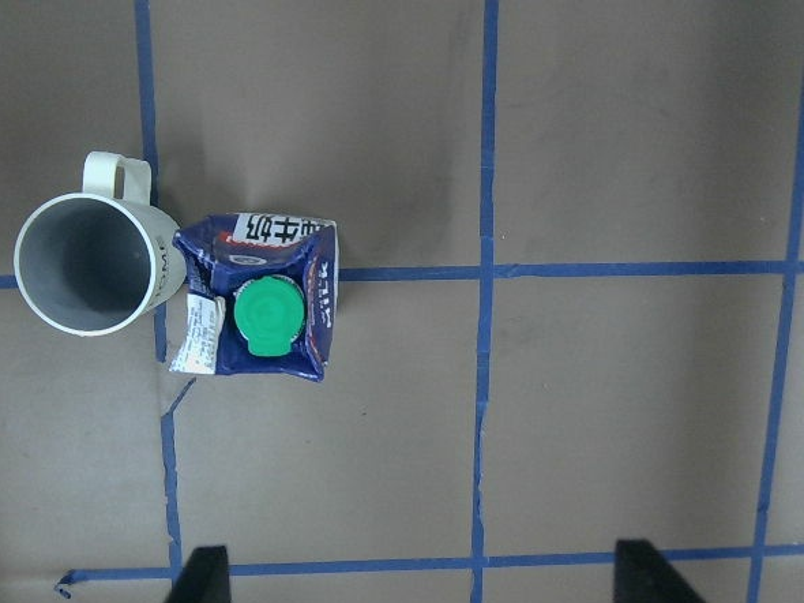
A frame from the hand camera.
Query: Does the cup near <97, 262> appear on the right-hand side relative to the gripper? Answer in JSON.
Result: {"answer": false}
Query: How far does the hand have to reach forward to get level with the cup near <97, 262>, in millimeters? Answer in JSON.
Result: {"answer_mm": 306}
